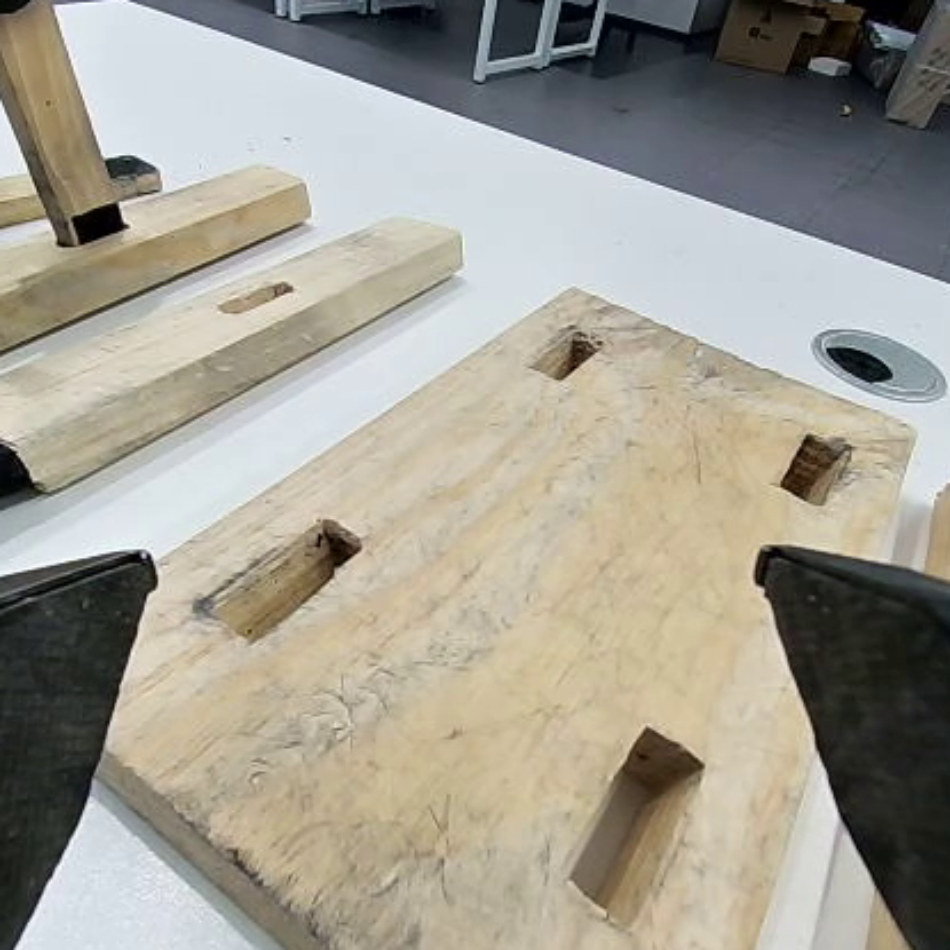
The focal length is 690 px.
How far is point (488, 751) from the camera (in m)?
0.132
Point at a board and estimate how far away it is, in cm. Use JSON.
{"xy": [458, 706], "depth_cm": 13.8}
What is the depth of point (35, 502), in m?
0.196
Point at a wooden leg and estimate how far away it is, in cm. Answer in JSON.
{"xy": [21, 42], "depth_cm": 21.6}
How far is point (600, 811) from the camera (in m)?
0.127
